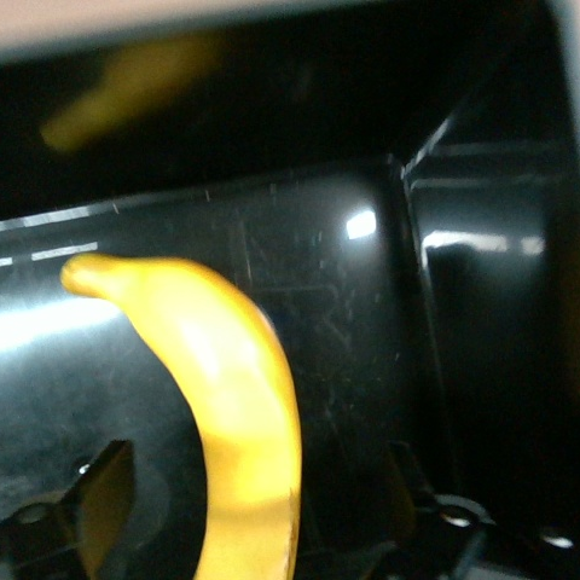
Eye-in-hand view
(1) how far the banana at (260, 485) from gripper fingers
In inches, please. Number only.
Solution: 0.7
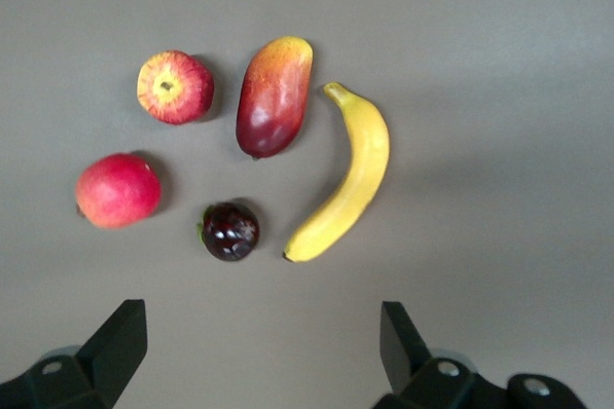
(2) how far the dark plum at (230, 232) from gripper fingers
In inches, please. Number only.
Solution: 9.2
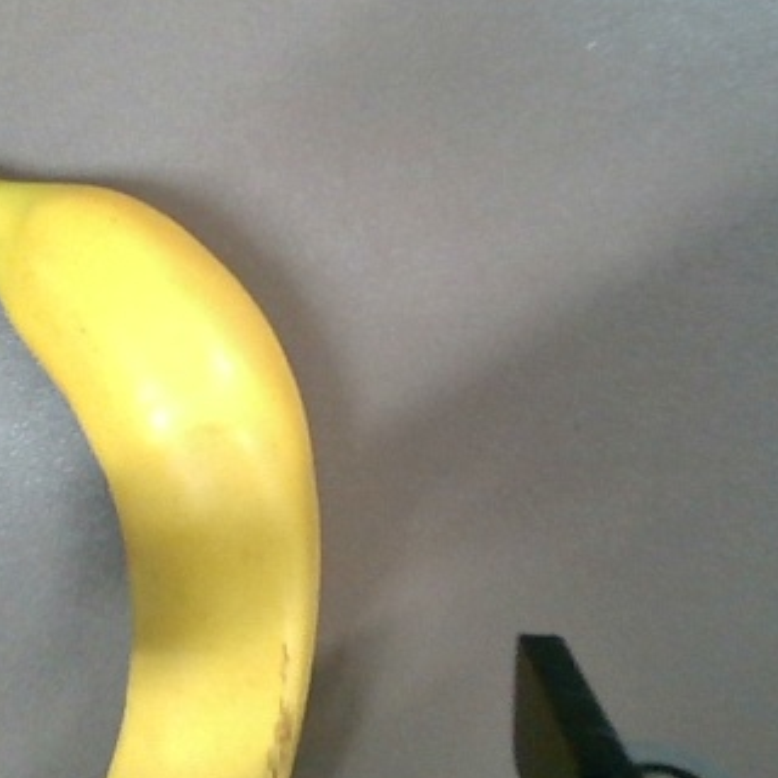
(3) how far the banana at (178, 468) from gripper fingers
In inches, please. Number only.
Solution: 1.6
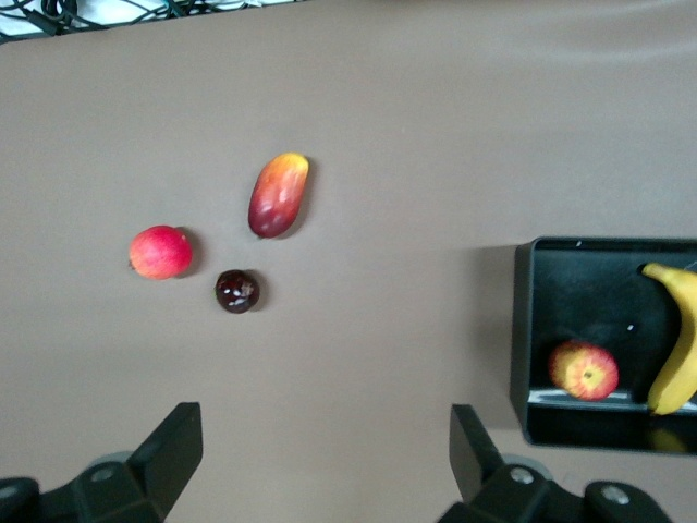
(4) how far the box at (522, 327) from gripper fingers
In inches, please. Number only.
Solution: 16.0
